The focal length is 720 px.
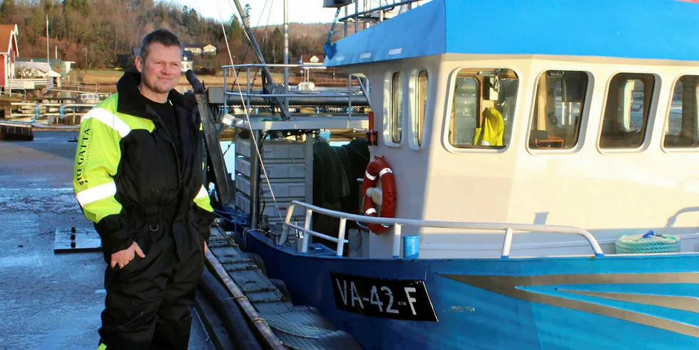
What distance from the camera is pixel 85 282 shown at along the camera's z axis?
22.9 feet

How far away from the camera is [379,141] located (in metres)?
6.51

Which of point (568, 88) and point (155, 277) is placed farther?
point (568, 88)

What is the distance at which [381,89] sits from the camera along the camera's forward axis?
6.38 meters

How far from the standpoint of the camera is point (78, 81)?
69.8 metres

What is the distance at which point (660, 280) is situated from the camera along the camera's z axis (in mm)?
4375

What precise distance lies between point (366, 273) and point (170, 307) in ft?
6.77

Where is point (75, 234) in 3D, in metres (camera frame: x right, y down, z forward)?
(-3.41, 0.74, 8.93)

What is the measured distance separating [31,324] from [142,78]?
3.09 m

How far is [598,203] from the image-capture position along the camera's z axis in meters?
5.57

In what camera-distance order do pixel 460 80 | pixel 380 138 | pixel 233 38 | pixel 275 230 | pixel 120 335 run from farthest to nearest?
1. pixel 233 38
2. pixel 275 230
3. pixel 380 138
4. pixel 460 80
5. pixel 120 335

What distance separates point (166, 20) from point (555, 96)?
74.8 m

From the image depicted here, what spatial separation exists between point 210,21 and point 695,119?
3040 inches

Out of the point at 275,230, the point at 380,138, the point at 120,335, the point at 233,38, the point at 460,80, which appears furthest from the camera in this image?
the point at 233,38

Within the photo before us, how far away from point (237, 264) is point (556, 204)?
3.50 metres

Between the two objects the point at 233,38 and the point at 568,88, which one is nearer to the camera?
the point at 568,88

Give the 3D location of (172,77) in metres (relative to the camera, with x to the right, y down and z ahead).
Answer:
(-0.87, -0.48, 3.51)

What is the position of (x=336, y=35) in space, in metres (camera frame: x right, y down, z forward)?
(-0.51, -5.39, 27.73)

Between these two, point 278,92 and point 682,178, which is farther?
point 278,92

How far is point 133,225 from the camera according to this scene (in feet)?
11.2

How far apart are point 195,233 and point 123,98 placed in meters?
0.77

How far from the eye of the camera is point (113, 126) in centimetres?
336

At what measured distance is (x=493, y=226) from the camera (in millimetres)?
4613
